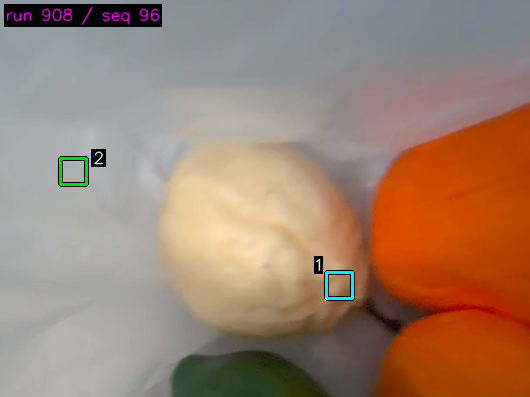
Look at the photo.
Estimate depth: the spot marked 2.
9.2 in
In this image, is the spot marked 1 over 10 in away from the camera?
no
